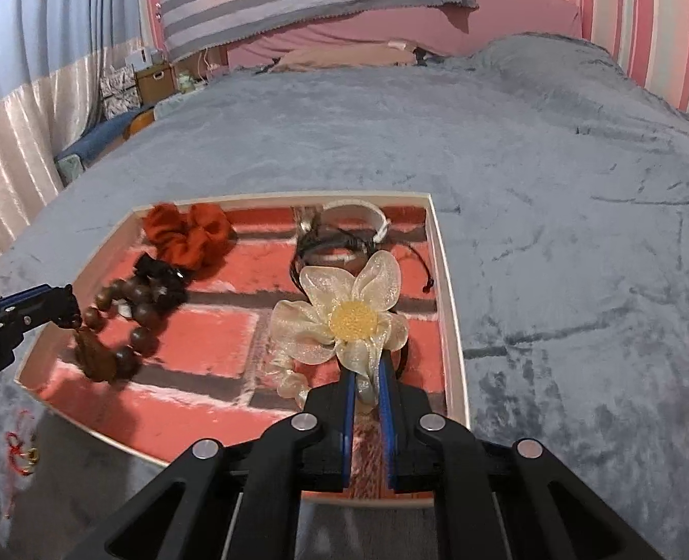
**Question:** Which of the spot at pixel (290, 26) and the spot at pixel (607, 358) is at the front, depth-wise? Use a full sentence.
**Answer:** Of the spot at pixel (290, 26) and the spot at pixel (607, 358), the camera is closer to the spot at pixel (607, 358).

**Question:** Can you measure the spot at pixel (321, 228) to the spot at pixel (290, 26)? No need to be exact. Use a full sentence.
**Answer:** The distance of the spot at pixel (321, 228) from the spot at pixel (290, 26) is about 169 cm.

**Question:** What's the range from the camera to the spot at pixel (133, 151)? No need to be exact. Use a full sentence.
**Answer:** By my estimate, the spot at pixel (133, 151) is 62 cm from the camera.

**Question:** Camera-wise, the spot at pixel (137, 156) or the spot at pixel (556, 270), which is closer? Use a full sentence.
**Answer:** Out of the spot at pixel (137, 156) and the spot at pixel (556, 270), closest to the camera is the spot at pixel (556, 270).

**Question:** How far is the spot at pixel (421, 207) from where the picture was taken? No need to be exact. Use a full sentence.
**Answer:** The spot at pixel (421, 207) is at a depth of 27 cm.

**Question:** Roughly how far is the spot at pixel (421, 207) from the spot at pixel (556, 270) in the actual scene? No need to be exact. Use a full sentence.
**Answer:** The spot at pixel (556, 270) lies at a distance from the spot at pixel (421, 207) of about 14 cm.

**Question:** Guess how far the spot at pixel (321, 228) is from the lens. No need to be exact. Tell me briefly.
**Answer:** The depth of the spot at pixel (321, 228) is 24 cm.

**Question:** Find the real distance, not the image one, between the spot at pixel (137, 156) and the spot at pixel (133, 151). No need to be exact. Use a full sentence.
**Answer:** Measured point to point, the spot at pixel (137, 156) and the spot at pixel (133, 151) are 7 cm apart.

